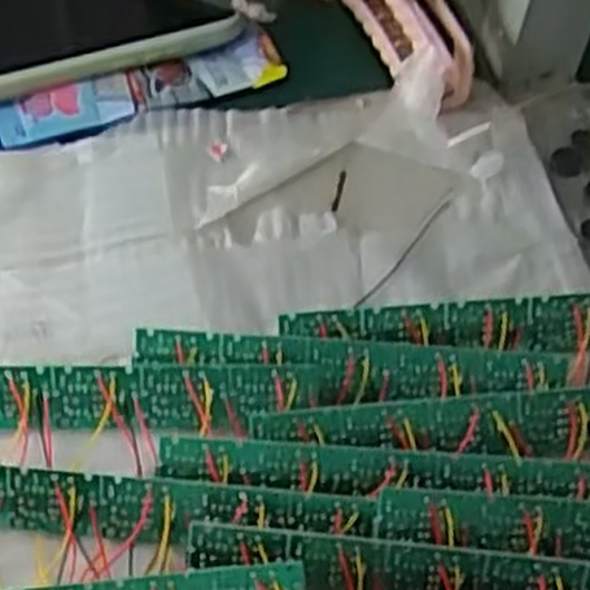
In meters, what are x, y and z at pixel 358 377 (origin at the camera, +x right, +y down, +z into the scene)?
(0.026, 0.034, 0.408)

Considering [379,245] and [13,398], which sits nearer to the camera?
[13,398]

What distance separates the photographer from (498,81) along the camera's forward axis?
527 millimetres

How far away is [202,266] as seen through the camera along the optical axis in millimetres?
454

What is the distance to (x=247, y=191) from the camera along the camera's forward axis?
1.561ft

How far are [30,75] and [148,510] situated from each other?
23.8 centimetres

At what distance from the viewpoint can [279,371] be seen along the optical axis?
396 millimetres

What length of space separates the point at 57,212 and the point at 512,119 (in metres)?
0.223

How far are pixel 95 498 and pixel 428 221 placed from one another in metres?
0.202

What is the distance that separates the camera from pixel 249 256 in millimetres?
457

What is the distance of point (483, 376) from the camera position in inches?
15.95

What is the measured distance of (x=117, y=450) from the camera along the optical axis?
394 millimetres

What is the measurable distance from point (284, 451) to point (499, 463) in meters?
0.081

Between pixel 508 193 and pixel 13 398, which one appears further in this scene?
pixel 508 193

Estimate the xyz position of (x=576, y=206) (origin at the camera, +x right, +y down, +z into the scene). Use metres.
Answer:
(0.132, -0.040, 0.485)

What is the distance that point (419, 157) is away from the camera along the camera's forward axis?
49.3 centimetres

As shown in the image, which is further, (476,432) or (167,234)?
(167,234)

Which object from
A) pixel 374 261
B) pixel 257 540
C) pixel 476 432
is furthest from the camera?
pixel 374 261

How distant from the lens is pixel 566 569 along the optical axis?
1.125ft

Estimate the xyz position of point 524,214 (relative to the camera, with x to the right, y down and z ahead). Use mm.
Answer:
(106, -35, 477)

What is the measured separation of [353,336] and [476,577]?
0.117m

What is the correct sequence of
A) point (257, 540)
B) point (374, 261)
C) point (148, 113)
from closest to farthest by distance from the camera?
point (257, 540)
point (374, 261)
point (148, 113)

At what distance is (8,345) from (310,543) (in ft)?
0.535
